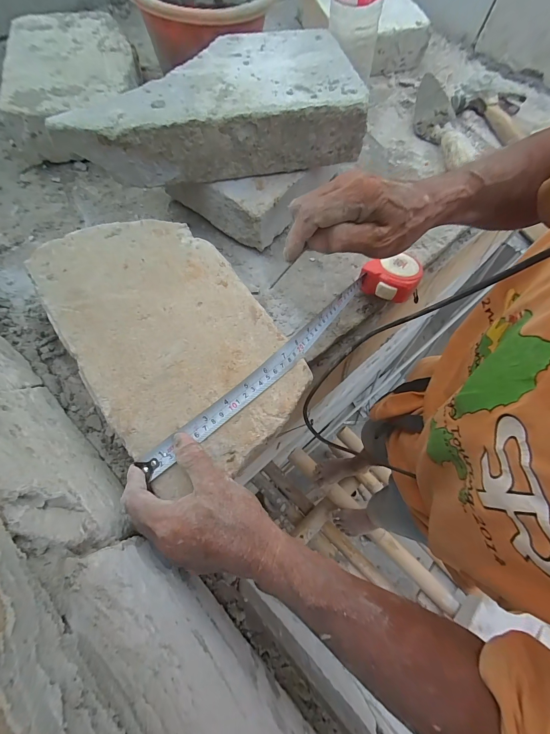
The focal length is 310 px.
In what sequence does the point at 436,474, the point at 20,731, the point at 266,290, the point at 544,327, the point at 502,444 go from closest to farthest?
the point at 20,731, the point at 544,327, the point at 502,444, the point at 436,474, the point at 266,290

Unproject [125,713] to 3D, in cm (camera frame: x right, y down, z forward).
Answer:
(-6.0, 14.0, 12.6)

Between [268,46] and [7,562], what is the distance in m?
0.63

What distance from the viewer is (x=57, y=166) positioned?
1.764ft

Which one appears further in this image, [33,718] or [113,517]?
[113,517]

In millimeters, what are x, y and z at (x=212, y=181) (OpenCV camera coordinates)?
(-86, -255, 431)

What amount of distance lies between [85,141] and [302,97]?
26.6 cm

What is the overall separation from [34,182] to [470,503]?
767 millimetres

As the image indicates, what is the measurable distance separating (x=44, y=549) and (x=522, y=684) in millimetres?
312

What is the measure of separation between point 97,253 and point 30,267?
7.4 cm

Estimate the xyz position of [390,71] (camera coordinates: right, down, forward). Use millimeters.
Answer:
(257, -656, 697)

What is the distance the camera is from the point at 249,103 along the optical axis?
1.251ft

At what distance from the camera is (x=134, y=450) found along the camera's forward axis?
29.5cm

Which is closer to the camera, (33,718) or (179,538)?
(33,718)

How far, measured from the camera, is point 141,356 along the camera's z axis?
0.33 metres

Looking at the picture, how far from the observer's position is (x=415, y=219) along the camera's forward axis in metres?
0.25

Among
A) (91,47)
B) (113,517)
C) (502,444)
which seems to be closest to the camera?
(502,444)

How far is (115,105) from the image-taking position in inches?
14.49

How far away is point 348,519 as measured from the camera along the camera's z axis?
122.1 cm

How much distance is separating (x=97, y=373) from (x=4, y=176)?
47.7 cm

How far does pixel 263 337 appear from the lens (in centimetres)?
34.8

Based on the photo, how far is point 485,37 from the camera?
0.74 meters

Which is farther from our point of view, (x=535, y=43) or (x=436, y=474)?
(x=535, y=43)
